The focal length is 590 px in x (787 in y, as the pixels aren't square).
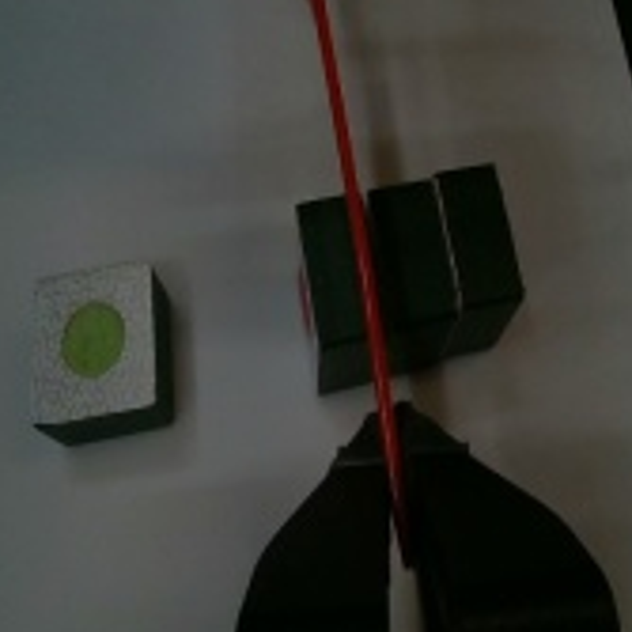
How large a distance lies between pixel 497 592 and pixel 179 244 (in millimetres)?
161

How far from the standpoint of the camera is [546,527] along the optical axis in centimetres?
8.4

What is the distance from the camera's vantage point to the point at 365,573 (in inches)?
3.17

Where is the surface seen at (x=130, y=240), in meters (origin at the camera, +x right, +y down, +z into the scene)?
(-0.064, -0.019, 0.212)

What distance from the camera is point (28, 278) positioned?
0.688 feet

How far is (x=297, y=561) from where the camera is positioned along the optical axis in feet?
0.28

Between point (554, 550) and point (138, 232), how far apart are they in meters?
0.17

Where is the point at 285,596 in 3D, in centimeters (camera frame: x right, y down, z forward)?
(-0.4, 2.8, 7.8)

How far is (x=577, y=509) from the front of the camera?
18.1cm

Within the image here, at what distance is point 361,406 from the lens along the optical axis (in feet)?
0.63

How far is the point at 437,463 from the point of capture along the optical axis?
0.11m

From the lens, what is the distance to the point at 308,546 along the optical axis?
8.7cm
